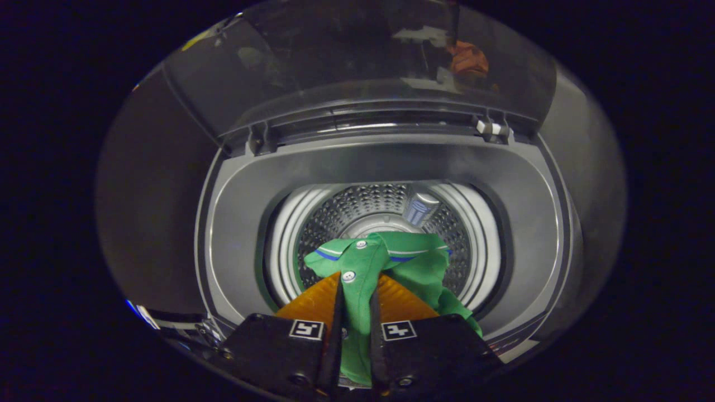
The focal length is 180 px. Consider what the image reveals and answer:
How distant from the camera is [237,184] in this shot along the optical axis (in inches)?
6.48

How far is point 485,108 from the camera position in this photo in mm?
118

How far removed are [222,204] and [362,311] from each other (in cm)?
18.4

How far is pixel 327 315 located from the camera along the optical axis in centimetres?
7.6

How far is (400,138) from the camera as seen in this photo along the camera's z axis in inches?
5.59

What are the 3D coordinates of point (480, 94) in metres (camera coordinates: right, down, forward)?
(0.111, -0.117, 0.107)

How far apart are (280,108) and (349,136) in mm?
76

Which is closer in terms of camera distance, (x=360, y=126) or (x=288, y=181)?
(x=360, y=126)

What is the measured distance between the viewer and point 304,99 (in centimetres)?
12.7

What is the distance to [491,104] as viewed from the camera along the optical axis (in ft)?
0.371

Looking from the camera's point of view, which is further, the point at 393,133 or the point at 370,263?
the point at 393,133

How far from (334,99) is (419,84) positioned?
0.244 ft

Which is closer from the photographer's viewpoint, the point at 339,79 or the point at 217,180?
the point at 339,79

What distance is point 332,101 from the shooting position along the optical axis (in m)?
0.130

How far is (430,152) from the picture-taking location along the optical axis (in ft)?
0.483

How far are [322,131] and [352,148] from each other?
4.0 centimetres

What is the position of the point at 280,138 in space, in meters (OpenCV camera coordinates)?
(-0.087, -0.079, 0.165)
